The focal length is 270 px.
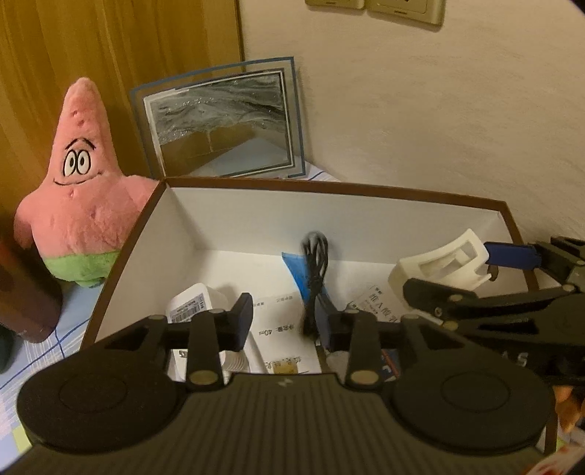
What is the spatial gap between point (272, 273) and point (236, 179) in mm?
120

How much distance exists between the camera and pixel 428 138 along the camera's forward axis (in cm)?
26.2

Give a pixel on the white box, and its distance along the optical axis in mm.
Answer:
(366, 223), 256 mm

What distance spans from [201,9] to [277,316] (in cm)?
41.2

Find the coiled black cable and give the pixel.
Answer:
(315,278)

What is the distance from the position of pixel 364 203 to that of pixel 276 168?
0.180 metres

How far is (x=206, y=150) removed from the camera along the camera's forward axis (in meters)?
0.343

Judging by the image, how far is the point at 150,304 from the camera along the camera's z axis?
221 millimetres

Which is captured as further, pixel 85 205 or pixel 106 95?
pixel 106 95

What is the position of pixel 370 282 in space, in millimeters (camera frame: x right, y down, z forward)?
(87, 51, 296)

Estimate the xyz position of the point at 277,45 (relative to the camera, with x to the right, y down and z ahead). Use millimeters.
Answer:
(-19, -274, 322)

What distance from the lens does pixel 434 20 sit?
167mm

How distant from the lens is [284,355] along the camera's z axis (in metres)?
0.215

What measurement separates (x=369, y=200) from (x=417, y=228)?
0.065 metres

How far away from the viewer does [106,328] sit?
162 millimetres

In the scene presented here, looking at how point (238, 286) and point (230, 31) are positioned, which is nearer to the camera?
point (238, 286)

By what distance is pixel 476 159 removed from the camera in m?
0.231

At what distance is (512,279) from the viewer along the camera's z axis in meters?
0.190

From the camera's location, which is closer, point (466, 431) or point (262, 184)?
point (466, 431)
